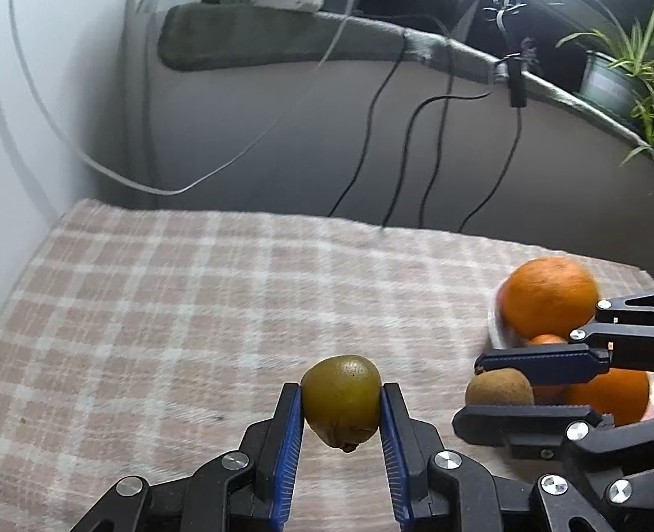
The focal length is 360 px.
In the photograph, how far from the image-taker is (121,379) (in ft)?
0.58

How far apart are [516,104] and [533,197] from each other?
0.570ft

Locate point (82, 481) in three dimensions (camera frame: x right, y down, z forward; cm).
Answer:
(-12.6, 10.3, 12.2)

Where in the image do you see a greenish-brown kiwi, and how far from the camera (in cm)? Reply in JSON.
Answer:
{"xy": [342, 400], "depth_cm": 10.6}

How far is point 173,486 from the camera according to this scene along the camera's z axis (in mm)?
67

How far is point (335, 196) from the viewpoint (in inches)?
18.79

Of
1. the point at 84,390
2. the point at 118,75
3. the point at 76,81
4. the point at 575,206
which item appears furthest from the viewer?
the point at 575,206

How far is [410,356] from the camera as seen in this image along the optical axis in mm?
225

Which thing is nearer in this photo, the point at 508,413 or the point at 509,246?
the point at 508,413

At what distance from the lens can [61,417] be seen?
0.15 metres

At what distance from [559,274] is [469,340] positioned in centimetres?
8.4

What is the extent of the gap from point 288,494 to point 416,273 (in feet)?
0.80

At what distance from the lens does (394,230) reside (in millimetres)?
345

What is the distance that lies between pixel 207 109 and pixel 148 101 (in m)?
0.08

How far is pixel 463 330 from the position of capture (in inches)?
9.92

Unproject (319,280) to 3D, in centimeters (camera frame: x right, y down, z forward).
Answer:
(-0.5, 1.1, 26.8)

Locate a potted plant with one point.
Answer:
(624, 74)

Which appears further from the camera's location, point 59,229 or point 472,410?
point 59,229

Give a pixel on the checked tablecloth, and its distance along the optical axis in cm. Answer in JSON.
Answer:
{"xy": [147, 323], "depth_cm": 21.1}

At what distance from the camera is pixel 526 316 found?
0.20 m
